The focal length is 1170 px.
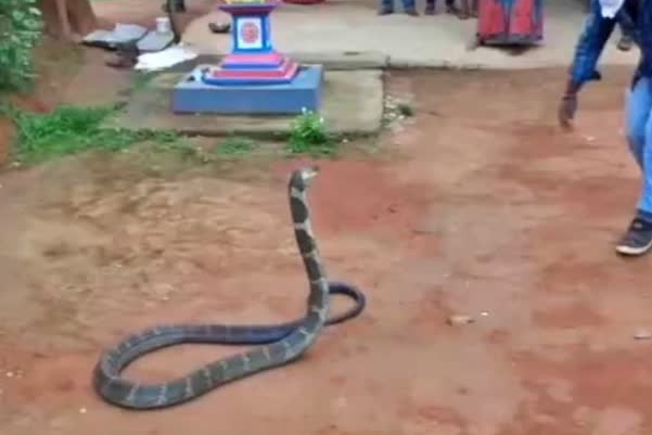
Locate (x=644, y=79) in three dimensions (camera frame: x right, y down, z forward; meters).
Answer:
(1.32, -0.57, 4.84)

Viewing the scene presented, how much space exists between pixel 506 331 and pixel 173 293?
132 cm

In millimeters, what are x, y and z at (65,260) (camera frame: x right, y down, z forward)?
(-1094, 182, 4940)

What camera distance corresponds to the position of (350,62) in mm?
8323

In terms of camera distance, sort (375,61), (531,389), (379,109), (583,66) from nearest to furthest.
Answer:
1. (531,389)
2. (583,66)
3. (379,109)
4. (375,61)

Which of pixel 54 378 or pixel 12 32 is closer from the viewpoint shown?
pixel 54 378

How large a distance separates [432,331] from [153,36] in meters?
5.53

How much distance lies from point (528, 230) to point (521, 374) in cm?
143

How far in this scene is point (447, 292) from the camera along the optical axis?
4.55 m

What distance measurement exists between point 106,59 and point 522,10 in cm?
310

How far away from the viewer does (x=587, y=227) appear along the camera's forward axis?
17.0ft

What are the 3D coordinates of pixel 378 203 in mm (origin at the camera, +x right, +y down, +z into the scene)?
(249, -67, 5607)

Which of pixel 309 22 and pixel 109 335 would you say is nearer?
pixel 109 335

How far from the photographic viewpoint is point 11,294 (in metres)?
4.60

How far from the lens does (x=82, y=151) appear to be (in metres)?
6.46

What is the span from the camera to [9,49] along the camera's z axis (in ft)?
23.2

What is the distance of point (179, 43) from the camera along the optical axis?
898 centimetres

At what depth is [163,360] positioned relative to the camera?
4.04 meters

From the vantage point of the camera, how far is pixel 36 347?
13.5 ft

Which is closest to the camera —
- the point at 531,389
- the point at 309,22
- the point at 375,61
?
the point at 531,389

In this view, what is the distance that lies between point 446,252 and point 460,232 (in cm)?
26

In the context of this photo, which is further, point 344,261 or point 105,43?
point 105,43

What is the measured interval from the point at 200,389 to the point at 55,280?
1.23 m
